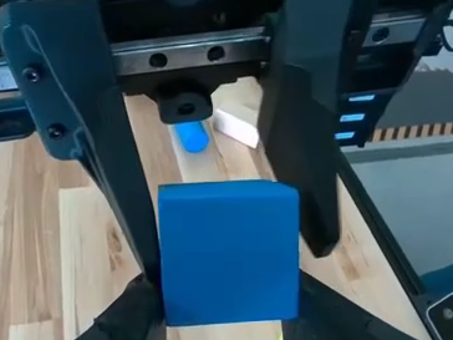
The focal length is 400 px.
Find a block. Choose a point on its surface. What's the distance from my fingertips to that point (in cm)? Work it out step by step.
Where the fingertips would meet: at (223, 291), depth ~ 11.0 cm
Block: at (228, 222), depth ~ 8.7 cm
Forward = object depth - fingertip depth = 8.7 - 11.0 = -2.3 cm
Right of the fingertips ~ -0.1 cm
Down from the fingertips ~ -1.9 cm
Distance = sqrt(forward**2 + right**2 + down**2) = sqrt((-2.3)**2 + (-0.1)**2 + (-1.9)**2) = 3.0 cm
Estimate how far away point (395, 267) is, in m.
0.394
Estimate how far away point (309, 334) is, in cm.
8.1
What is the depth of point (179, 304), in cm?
9.0
